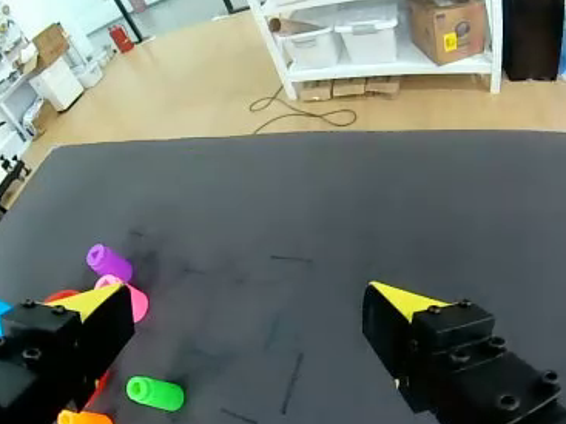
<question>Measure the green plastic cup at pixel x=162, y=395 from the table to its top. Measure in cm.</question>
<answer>approx. 5.7 centimetres</answer>
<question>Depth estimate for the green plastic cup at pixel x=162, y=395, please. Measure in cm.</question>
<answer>approx. 22.7 centimetres</answer>
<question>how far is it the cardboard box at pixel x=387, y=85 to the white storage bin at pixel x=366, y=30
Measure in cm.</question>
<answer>approx. 32.9 centimetres</answer>
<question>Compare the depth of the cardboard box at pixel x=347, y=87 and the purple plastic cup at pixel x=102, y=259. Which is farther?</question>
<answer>the cardboard box</answer>
